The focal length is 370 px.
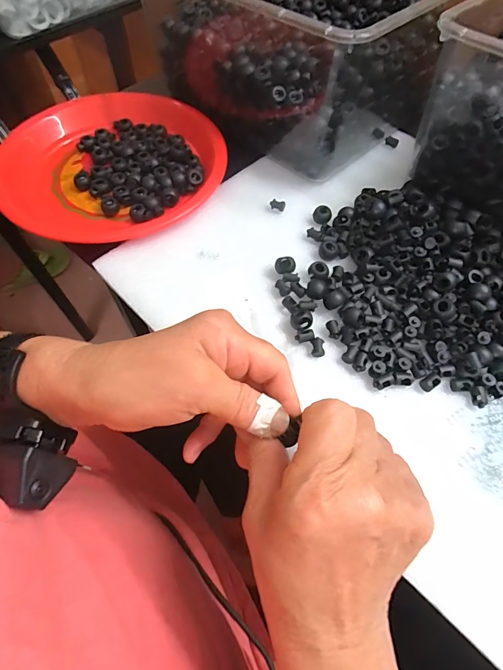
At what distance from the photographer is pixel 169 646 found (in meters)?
0.228

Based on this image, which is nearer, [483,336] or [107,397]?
[107,397]

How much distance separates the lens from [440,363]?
0.916ft

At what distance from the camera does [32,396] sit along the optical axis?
0.688 feet

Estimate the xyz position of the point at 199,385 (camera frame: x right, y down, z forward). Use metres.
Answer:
(-0.026, 0.025, 0.194)

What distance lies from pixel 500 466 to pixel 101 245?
346 mm

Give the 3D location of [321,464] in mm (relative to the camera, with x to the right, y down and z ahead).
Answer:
(31, 56, 168)

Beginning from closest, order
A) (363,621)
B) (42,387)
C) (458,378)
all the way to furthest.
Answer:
(363,621) → (42,387) → (458,378)

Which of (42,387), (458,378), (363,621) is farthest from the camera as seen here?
(458,378)

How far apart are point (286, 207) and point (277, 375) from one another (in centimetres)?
20.6

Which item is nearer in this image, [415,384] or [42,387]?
[42,387]

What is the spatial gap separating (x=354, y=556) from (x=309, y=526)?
0.025 metres

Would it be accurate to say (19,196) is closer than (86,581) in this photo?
No

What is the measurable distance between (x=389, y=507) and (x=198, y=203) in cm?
29.7

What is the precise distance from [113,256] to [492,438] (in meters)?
0.328

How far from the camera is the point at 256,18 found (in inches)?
15.03

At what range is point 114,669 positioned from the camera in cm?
19.0

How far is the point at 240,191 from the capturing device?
0.378 m

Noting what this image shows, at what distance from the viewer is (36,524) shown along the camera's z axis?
0.212 m

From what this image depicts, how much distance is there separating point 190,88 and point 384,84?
0.216m

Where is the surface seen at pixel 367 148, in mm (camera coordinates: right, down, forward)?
(131, -212, 410)

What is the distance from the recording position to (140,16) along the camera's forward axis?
0.619m

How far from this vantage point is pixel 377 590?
0.574 feet
